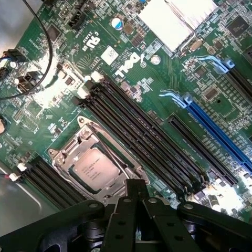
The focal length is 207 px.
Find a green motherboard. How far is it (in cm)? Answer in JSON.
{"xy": [125, 63], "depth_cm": 18.6}
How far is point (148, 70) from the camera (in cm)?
18.4
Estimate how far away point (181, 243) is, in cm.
7.2
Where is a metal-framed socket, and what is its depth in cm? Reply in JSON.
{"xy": [68, 155], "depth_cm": 22.4}
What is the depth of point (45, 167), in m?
0.239
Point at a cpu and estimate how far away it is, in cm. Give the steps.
Pixel: (94, 167)
Opposite edges: (80, 157), (108, 184)
Apparent span = √((108 − 80)² + (184 − 157)²) = 39 px
True span ≈ 4.2 cm
Distance = focal length × true span / apparent span = 207 × 4.2 / 39 = 22.3 cm
